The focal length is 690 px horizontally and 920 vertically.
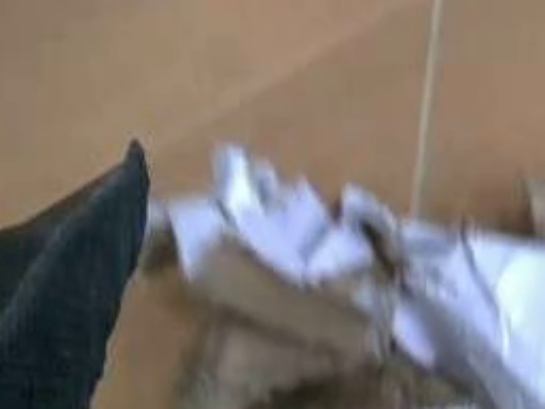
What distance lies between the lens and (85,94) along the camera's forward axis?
0.931 feet

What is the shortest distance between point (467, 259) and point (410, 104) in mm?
73

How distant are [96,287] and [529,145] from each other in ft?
0.680

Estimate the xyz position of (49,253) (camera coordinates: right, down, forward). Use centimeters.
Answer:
(-2.8, 0.5, 9.4)

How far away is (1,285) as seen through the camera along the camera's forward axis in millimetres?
90

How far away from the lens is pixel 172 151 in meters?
0.270

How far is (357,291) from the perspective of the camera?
0.713 feet

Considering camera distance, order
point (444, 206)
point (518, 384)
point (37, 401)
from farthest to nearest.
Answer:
point (444, 206), point (518, 384), point (37, 401)

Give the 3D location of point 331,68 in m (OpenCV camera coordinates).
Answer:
(0.026, -0.043, 0.285)

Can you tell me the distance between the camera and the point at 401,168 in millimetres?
262

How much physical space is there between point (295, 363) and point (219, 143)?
81mm

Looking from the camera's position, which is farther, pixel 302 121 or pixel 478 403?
pixel 302 121

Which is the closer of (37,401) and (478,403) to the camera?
(37,401)

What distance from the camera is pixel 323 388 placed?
21.7 centimetres

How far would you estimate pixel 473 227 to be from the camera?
0.815 feet

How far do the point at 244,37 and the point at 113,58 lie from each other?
0.054 metres

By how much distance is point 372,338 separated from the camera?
0.701ft
